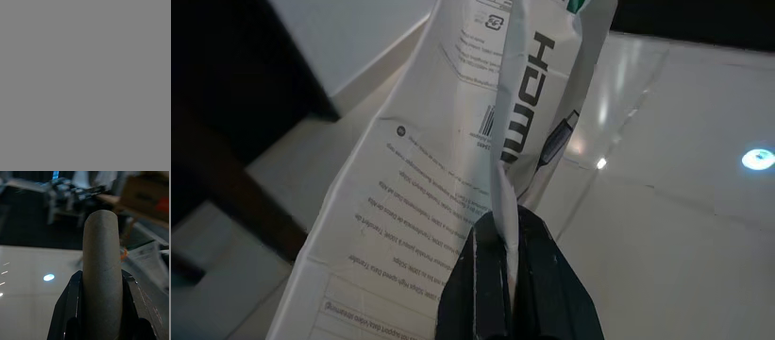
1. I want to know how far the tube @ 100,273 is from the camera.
roughly 7.4 cm
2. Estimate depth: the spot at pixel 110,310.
roughly 6.8 cm
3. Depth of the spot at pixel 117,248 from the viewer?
roughly 8.5 cm
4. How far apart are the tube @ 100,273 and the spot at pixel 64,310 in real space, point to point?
roughly 2.5 cm
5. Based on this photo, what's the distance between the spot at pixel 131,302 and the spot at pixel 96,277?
roughly 2.0 cm
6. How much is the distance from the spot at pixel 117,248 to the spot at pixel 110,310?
roughly 3.6 cm
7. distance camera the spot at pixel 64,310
roughly 6.5 cm
